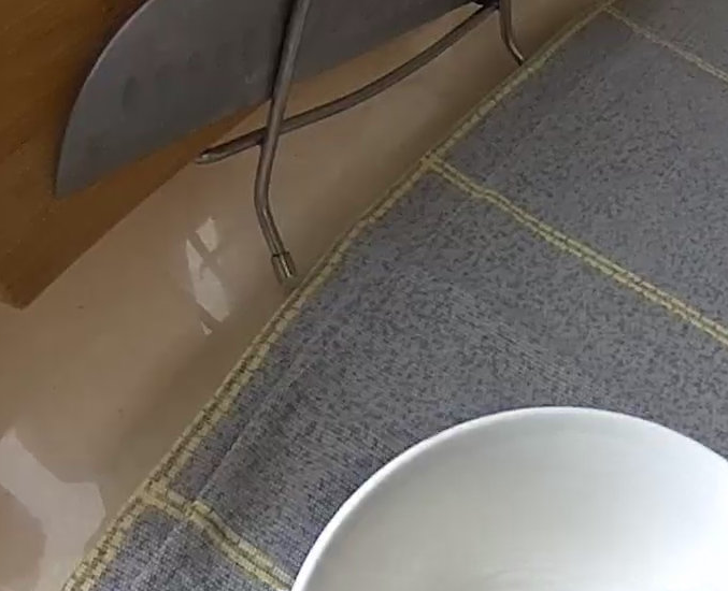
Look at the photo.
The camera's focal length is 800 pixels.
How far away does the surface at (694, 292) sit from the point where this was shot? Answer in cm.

27.0 cm

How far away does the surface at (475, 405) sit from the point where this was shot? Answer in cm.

23.9 cm

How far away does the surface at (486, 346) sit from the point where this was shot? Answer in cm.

25.3 cm

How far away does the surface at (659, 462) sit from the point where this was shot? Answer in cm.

14.9 cm

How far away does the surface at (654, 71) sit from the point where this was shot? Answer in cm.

34.8 cm

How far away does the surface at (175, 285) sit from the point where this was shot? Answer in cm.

26.7 cm

